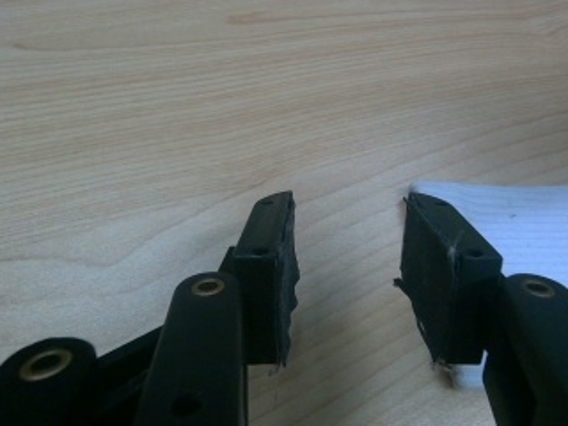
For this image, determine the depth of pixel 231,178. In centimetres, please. About 14.5 centimetres.
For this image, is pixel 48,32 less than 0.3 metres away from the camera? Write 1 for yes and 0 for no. 1
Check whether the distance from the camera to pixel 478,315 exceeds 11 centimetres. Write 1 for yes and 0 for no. 0
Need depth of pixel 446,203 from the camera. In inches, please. About 3.7 inches.
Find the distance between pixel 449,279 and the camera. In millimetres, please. About 74 millimetres.
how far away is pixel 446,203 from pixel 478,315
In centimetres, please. About 3.1 centimetres.
